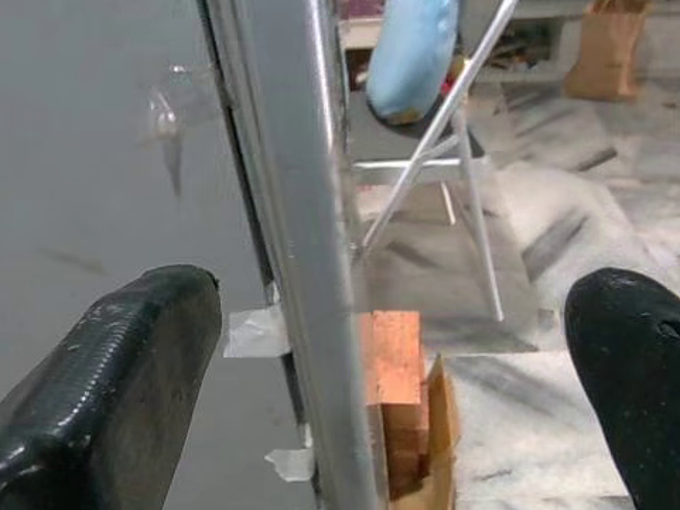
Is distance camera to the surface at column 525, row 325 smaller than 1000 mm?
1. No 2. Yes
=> 1
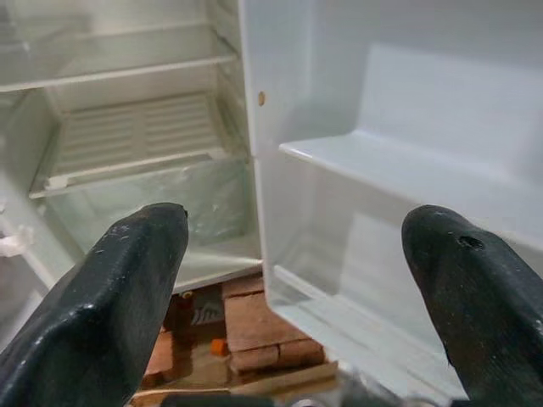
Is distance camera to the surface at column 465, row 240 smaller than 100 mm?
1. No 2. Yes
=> 2
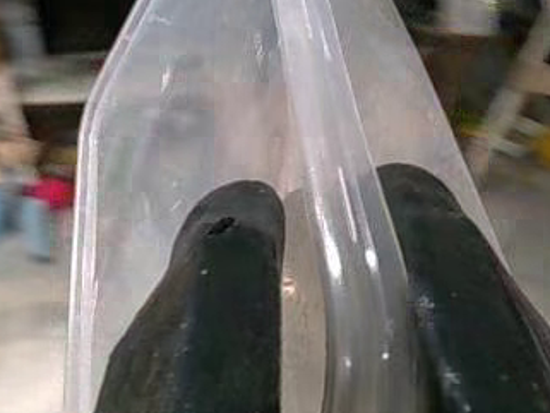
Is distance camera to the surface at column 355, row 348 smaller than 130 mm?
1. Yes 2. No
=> 1
